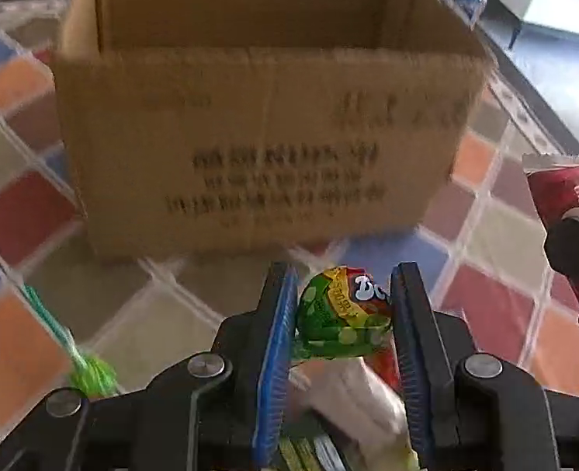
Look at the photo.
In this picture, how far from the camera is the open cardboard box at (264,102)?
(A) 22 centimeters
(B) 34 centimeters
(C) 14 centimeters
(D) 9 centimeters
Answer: (A) 22 centimeters
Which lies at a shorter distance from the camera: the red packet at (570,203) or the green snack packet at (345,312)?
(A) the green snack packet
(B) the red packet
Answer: (A) the green snack packet
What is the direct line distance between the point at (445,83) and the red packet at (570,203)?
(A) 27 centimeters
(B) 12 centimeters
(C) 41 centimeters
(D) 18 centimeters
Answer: (B) 12 centimeters
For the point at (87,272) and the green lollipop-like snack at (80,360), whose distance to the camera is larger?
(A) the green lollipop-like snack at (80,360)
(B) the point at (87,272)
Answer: (B) the point at (87,272)
